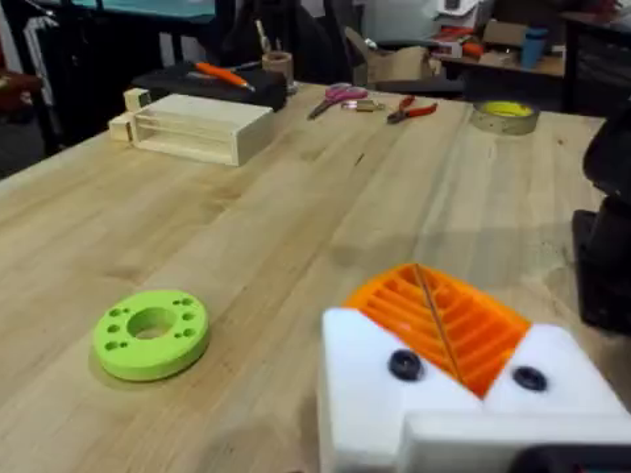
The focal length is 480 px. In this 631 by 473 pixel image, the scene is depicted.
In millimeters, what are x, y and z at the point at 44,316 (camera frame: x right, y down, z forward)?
(-235, 70, 408)

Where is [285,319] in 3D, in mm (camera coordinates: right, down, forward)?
(-26, 72, 412)

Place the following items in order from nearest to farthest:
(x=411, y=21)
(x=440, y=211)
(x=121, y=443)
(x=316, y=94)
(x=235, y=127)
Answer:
(x=121, y=443) < (x=440, y=211) < (x=235, y=127) < (x=316, y=94) < (x=411, y=21)

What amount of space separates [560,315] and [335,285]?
19.8 centimetres

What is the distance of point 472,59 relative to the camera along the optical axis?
6.789ft

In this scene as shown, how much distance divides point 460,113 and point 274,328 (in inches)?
24.56

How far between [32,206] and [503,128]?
0.689 m

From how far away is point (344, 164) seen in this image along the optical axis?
2.241 ft

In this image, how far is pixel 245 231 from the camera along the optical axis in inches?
20.88

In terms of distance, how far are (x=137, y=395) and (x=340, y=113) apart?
645 mm

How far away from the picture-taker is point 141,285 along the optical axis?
44.7cm

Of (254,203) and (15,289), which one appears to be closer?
(15,289)

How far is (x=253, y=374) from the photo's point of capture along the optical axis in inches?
14.16

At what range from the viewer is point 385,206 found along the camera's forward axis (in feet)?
1.906

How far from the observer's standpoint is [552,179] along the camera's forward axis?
2.125 feet

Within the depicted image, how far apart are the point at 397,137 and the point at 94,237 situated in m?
0.475

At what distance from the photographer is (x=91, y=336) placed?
389 millimetres

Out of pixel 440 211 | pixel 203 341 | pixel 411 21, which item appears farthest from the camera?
pixel 411 21

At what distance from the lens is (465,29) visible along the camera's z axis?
2190 millimetres

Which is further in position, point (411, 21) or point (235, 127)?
point (411, 21)

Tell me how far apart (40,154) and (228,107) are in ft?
8.342

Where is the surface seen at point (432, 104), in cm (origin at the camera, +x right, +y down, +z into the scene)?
(21.2, -23.9, 88.0)
